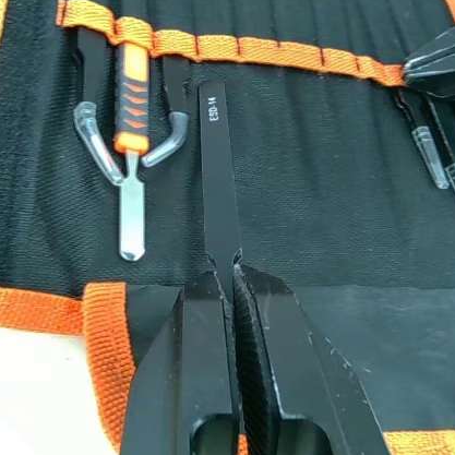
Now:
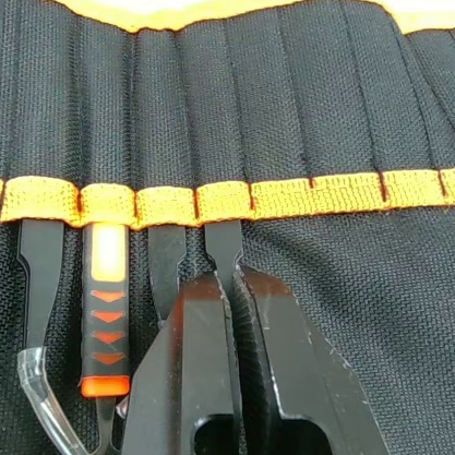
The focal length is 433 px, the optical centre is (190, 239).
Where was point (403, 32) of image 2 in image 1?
out of view
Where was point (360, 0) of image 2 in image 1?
out of view
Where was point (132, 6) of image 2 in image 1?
out of view
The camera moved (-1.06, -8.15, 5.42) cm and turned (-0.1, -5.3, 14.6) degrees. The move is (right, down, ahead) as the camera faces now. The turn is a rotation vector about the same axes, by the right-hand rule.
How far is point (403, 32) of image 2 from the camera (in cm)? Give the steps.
Match in image 1: out of view, so can't triangulate
Depth by eye: about 13.8 cm
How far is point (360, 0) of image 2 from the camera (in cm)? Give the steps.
Match in image 1: out of view, so can't triangulate
Depth by eye: about 13.4 cm
